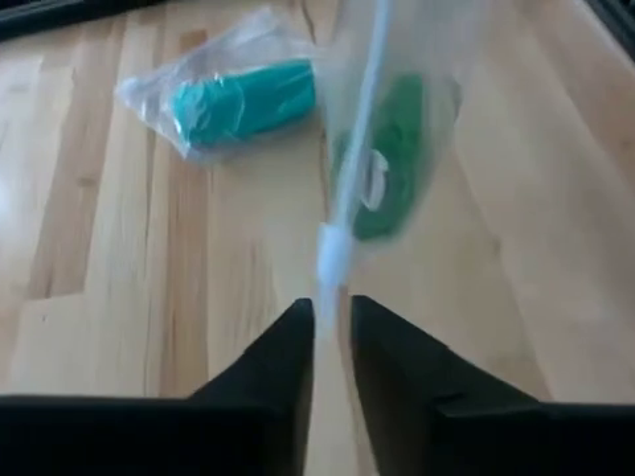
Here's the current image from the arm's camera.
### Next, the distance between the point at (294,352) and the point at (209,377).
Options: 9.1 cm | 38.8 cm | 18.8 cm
18.8 cm

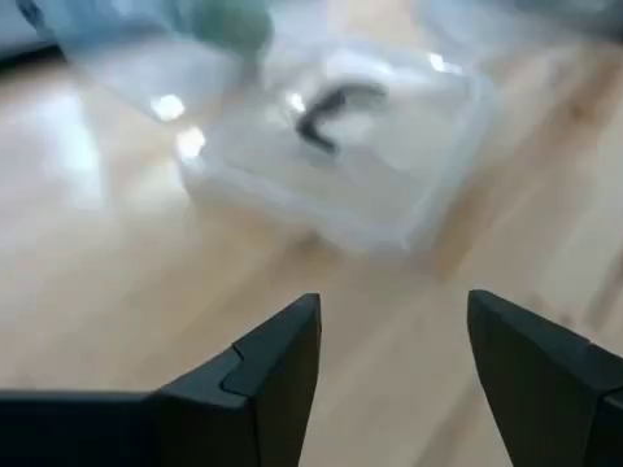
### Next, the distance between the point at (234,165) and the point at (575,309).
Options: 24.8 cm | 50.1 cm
24.8 cm

